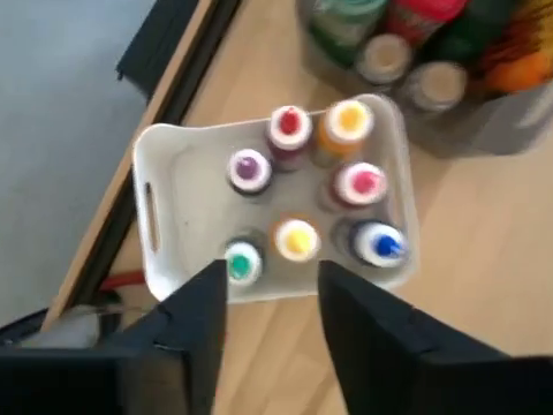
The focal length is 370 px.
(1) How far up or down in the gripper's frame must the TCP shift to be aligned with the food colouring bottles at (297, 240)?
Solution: Down: 4.3 cm
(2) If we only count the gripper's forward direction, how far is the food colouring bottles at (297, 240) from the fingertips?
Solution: Around 12.1 cm
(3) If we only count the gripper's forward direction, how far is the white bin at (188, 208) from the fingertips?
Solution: Around 23.2 cm
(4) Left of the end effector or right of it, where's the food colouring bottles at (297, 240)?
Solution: Right
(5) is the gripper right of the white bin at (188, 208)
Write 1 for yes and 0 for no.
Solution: 1
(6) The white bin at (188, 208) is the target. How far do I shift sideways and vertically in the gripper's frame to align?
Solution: Left: 5.7 cm, down: 6.1 cm
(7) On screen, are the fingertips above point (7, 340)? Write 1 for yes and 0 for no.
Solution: 1
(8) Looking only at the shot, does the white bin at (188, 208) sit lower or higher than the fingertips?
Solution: Higher
